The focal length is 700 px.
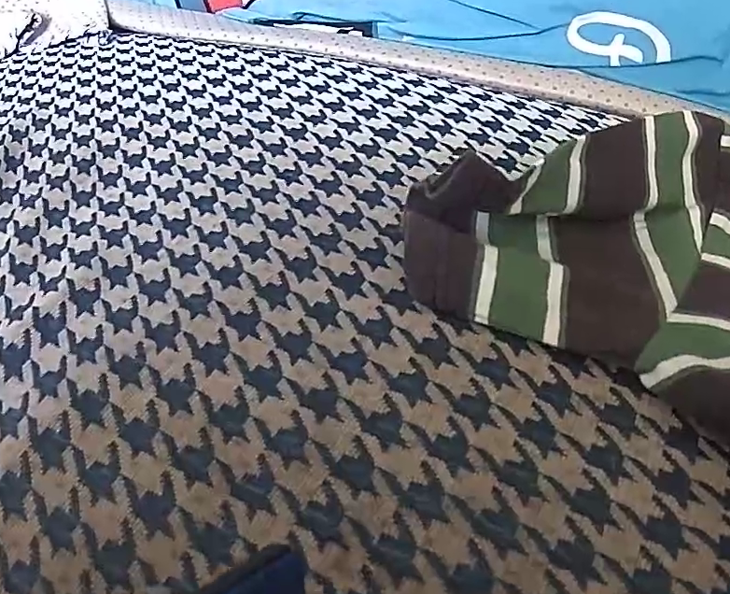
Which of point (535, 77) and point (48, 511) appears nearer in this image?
point (48, 511)

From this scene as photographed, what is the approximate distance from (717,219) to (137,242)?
0.922 ft

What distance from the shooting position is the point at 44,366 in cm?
25.4

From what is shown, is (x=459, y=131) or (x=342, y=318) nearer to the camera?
(x=342, y=318)

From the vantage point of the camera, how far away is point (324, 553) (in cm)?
19.1

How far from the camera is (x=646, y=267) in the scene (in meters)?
0.290

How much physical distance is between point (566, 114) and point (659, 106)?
6.9 cm

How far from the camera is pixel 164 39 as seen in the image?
56.4 cm

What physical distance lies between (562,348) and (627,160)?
10.5 centimetres

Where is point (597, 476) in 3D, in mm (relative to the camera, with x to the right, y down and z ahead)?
(76, 59, 213)

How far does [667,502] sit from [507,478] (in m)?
0.054

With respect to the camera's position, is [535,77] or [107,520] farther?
[535,77]

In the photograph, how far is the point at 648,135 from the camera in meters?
0.308

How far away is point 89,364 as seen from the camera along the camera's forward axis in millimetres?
253

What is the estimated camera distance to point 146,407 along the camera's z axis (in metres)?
0.238

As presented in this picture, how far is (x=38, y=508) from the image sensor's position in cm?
20.1

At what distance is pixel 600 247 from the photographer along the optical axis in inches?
11.97

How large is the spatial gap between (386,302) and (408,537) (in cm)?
11.5

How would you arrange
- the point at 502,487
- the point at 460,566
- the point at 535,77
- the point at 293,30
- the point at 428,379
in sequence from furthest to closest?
the point at 293,30 > the point at 535,77 > the point at 428,379 > the point at 502,487 > the point at 460,566

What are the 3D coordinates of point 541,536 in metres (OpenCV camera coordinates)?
(0.051, 0.071, 0.194)

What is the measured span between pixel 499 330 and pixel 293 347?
0.081m

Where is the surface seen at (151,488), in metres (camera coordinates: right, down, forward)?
(-0.070, 0.058, 0.209)

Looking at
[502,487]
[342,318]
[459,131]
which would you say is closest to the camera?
[502,487]
